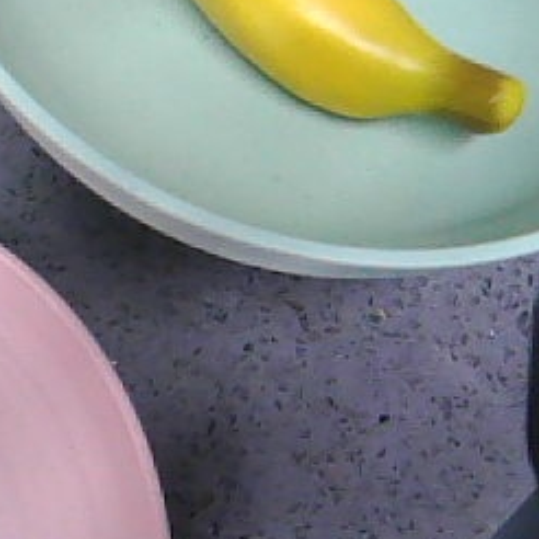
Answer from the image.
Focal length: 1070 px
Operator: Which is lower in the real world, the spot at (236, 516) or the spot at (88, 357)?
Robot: The spot at (236, 516)
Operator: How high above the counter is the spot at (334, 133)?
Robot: 2.2 centimetres
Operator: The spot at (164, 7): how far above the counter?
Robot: 1.9 centimetres
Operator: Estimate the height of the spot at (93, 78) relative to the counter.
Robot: 2.7 centimetres
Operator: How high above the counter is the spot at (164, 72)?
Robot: 1.9 centimetres
